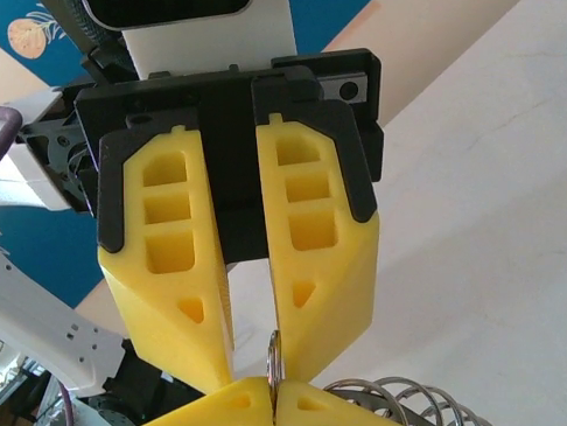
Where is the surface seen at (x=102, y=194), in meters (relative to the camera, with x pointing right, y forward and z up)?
(-0.043, 0.109, 0.004)

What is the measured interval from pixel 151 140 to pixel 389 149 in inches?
21.78

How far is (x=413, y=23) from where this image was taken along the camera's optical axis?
694 mm

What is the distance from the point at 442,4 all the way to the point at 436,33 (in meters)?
0.04

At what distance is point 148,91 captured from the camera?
0.13 meters

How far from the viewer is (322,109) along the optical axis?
12.4cm

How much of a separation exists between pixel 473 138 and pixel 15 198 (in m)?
0.46

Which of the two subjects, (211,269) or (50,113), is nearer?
(211,269)

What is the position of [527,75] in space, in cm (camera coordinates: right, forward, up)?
(27.3, 52.4, 15.3)

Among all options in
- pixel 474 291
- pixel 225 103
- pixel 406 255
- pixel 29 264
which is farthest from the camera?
pixel 29 264

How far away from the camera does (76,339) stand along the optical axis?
45.8 centimetres

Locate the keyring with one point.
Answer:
(274,351)

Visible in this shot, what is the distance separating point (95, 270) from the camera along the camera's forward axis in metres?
0.80

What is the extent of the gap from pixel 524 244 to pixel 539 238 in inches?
0.49

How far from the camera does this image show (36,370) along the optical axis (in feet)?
4.09

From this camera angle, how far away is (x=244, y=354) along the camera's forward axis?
58.2cm

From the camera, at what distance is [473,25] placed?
2.326 ft

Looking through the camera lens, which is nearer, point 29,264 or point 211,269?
point 211,269
